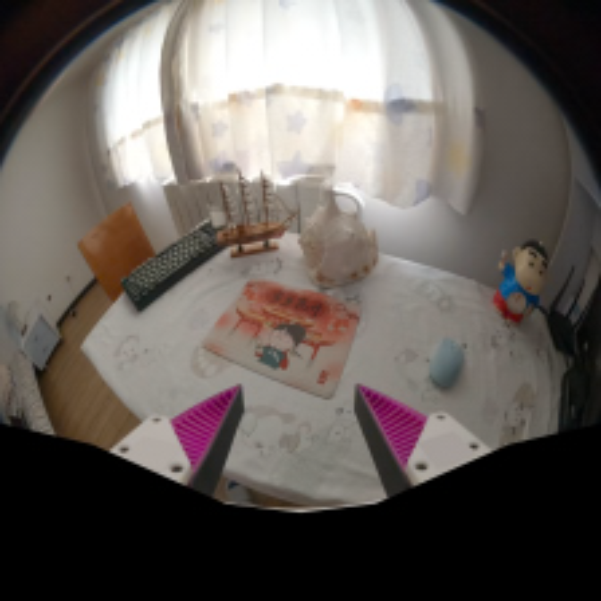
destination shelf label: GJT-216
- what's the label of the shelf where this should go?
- GJT-216
- Are the camera and the surface at 422,309 more than 800 mm apart?
- No
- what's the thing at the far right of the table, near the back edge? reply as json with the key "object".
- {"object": "cartoon boy figurine"}
- Ranking the white patterned cloth at 162,363 and the black keyboard at 170,264 by distance from the camera, which comes out farther?
- The black keyboard
- Is the gap between the camera and the model ship at 250,210 smaller than 890 mm?
- Yes
- Kindly provide the distance between the black keyboard at 170,264 and the surface at 277,210. Measure in millimeters.
- 305 mm
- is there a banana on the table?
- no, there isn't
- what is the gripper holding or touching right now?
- the gripper is open and isn't holding anything.
